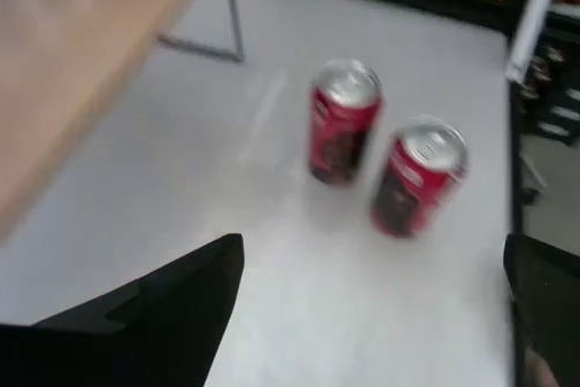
(1) How should I move, left or right, to get my gripper in line with the red Coca-Cola can located at <426, 164>?
[A] right
[B] left
Solution: A
(2) Along the tool's pointing axis, how far past the tip is the red cola can located at <347, 87>?
[A] 5.0 cm
[B] 2.4 cm
[C] 22.4 cm
[D] 10.6 cm
Solution: C
(3) How far back from the lens is the red Coca-Cola can located at <426, 164>?
[A] 47.5 cm
[B] 28.3 cm
[C] 79.8 cm
[D] 134.1 cm
Solution: B
